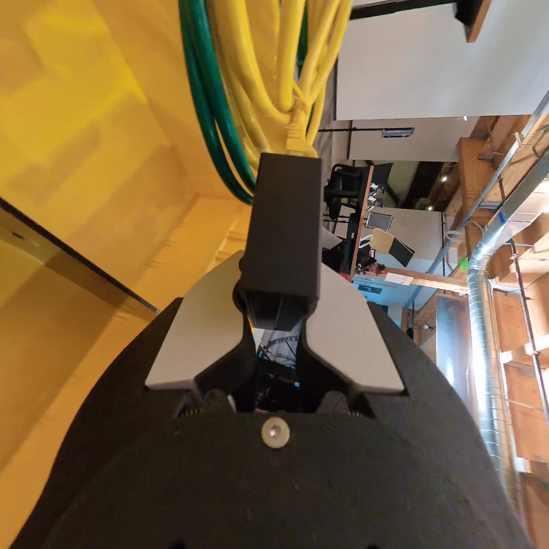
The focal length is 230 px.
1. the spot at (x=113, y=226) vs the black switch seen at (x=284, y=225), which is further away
spot at (x=113, y=226)
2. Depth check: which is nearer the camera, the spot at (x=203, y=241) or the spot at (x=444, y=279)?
spot at (x=203, y=241)
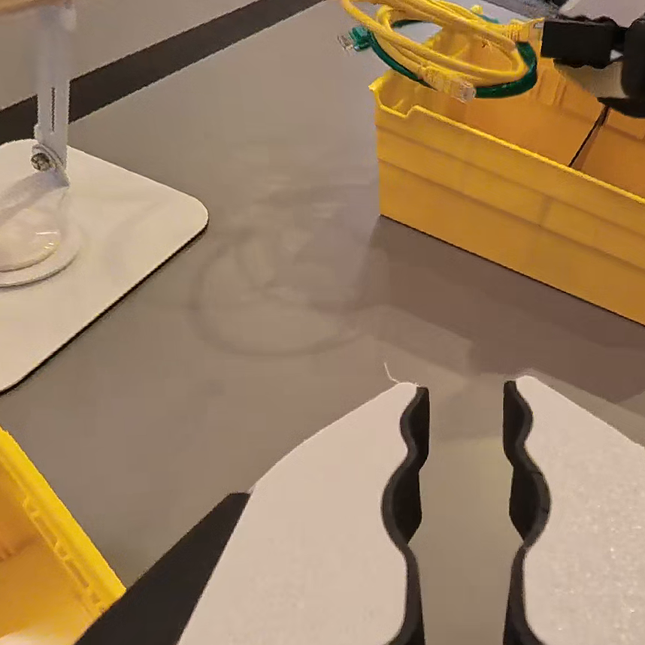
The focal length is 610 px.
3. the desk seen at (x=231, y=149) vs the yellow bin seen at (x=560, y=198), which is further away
desk
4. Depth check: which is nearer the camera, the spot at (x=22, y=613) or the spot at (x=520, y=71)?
spot at (x=22, y=613)
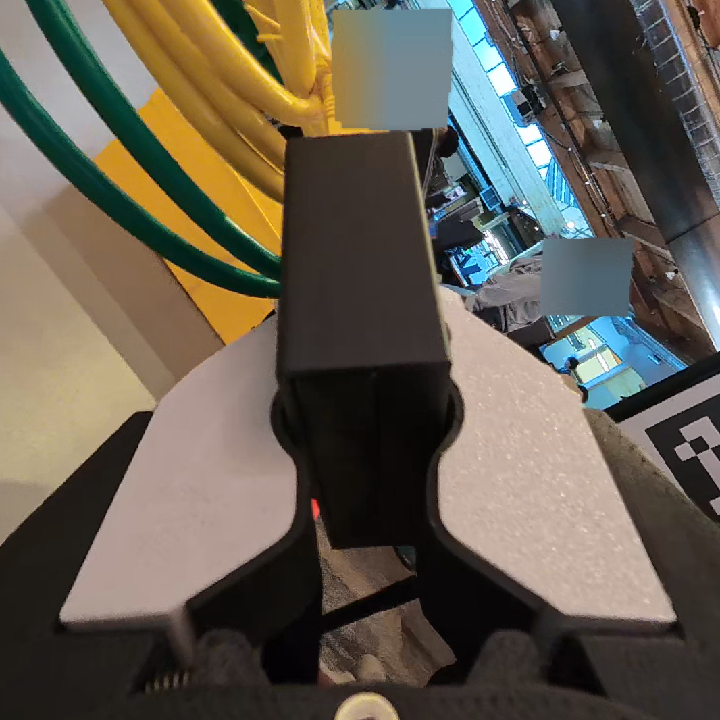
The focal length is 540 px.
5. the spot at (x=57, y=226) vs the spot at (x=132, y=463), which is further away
spot at (x=57, y=226)
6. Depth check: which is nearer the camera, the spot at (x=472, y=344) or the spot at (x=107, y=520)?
spot at (x=107, y=520)
